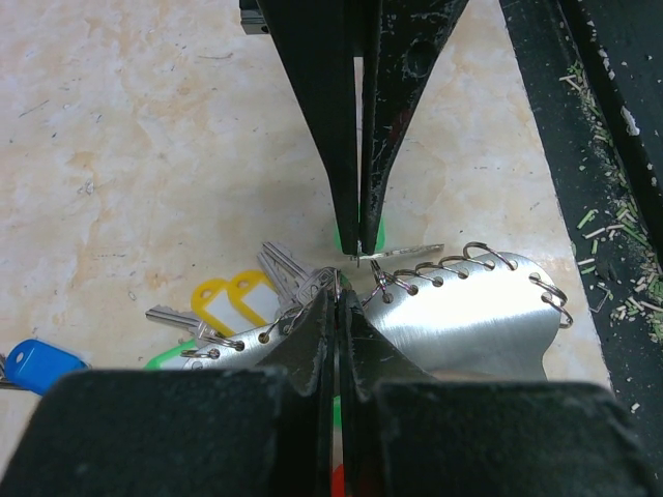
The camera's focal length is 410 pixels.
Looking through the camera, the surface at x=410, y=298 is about 152 millimetres away.
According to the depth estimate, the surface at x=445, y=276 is 154 millimetres from the camera.
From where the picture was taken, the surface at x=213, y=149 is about 246 millimetres away.
